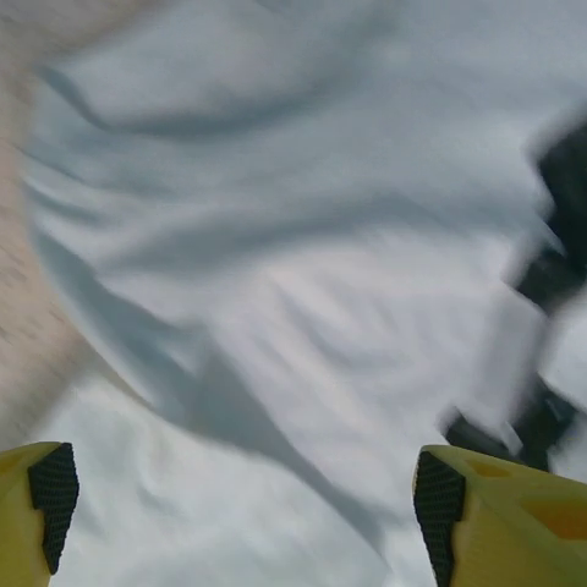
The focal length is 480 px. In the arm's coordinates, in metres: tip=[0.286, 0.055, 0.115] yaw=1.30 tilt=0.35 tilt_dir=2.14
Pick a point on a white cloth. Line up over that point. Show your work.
White cloth: at (285, 195)
Where the gripper would land: (181, 322)
Offset right in the image ≈ 0.043 m
Offset up in the image ≈ 0.050 m
Image right, in the arm's axes = (cos(yaw), sin(yaw)) = (cos(1.30), sin(1.30)) = (0.267, 0.964)
Image up, in the arm's axes = (-sin(yaw), cos(yaw)) = (-0.964, 0.267)
Move = offset right × image right + offset up × image up = 0.043 × (0.267, 0.964) + 0.050 × (-0.964, 0.267) = (-0.037, 0.055) m
Goal = tip + move = (0.286, 0.055) + (-0.037, 0.055) = (0.249, 0.110) m
Length of the move = √((-0.037)² + 0.055²) = 0.066 m
Lined up before the move (within 0.02 m)? 0.066 ≥ 0.02, so no
